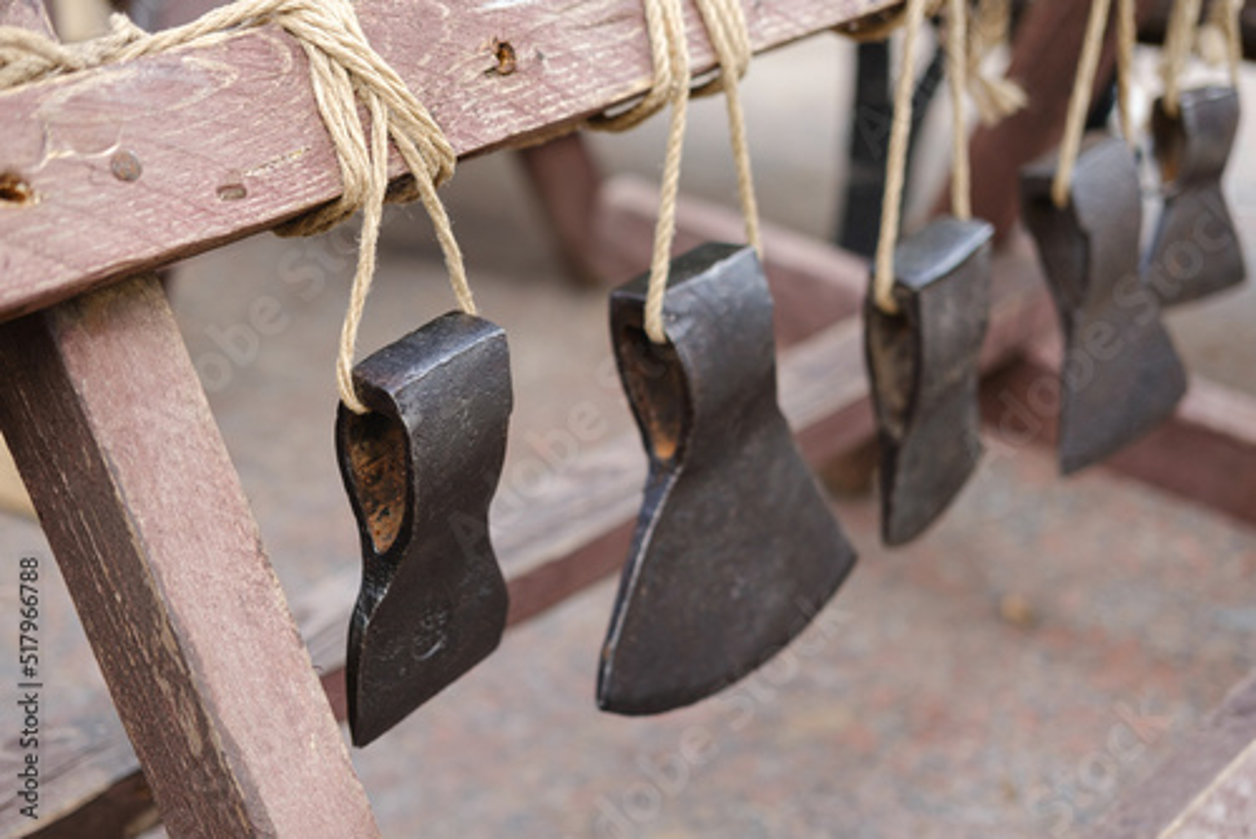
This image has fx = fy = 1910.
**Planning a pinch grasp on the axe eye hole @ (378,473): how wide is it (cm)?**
I'd estimate 2.0 cm.

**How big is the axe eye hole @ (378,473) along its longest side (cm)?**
Approximately 5.0 cm.

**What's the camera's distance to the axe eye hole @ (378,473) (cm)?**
Looks like 70.2 cm.

